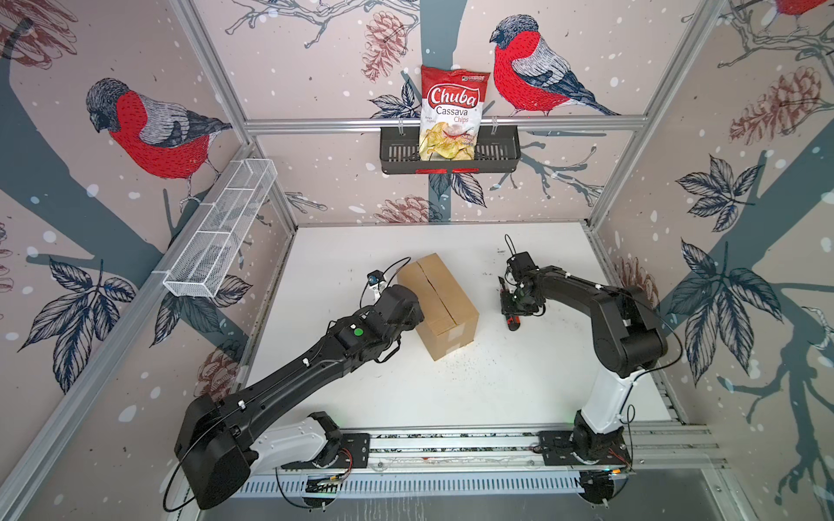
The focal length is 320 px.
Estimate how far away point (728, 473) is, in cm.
72.4
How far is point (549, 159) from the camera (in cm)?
108.3
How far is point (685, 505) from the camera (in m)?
0.69
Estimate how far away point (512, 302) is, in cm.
88.0
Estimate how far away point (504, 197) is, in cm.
120.8
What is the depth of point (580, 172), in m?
1.10
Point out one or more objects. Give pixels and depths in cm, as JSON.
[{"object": "Chuba cassava chips bag", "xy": [443, 139], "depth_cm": 89.0}, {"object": "aluminium base rail", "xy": [458, 451], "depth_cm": 75.6}]
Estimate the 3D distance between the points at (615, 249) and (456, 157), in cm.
70.1
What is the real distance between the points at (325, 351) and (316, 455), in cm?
27.9
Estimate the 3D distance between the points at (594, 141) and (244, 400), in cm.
113.6
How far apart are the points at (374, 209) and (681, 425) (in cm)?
113.5
